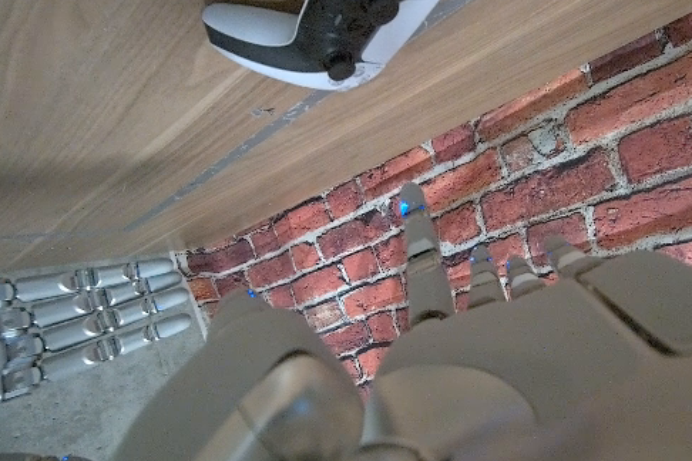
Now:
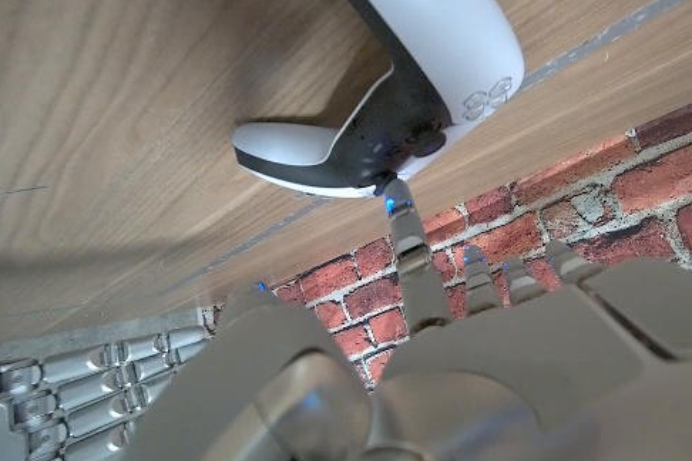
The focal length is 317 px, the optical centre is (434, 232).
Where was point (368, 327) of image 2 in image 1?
[341, 267]
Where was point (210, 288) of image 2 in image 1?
[180, 225]
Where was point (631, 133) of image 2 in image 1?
[585, 68]
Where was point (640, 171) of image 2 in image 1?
[590, 104]
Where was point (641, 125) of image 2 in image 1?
[594, 60]
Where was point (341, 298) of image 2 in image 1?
[313, 239]
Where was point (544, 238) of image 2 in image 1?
[503, 171]
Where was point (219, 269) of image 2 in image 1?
[187, 201]
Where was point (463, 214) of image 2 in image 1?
[430, 153]
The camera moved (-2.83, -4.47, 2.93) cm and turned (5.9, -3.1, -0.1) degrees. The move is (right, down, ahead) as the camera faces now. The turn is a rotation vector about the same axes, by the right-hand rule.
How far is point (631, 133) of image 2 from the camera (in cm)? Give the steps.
Match in image 1: (585, 68)
Lens distortion: small, but non-square pixels can throw off triangulation
Depth ≈ 44.2 cm
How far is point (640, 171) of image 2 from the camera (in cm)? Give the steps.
Match in image 1: (590, 104)
Lens distortion: small, but non-square pixels can throw off triangulation
Depth ≈ 41.9 cm
